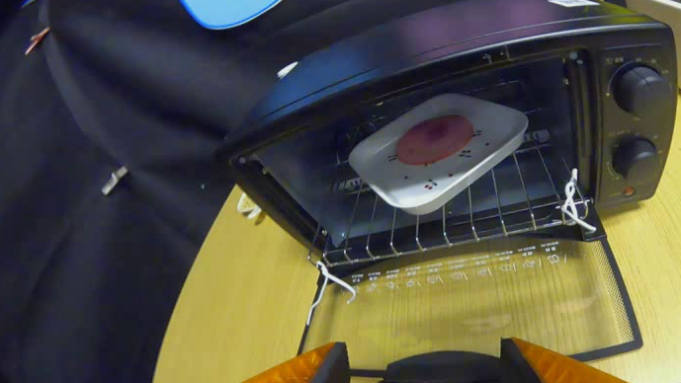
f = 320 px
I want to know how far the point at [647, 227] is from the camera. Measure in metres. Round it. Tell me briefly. That's 0.18 meters.
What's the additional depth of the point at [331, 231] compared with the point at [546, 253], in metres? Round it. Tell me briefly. That's about 0.07 meters.
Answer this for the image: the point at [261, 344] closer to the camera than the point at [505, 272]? No.
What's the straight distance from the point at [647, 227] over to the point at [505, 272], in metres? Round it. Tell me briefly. Around 0.14 meters, point to point.
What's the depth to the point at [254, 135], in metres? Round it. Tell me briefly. I'd estimate 0.21 meters.
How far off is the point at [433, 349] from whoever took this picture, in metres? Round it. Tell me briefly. Around 0.22 meters.
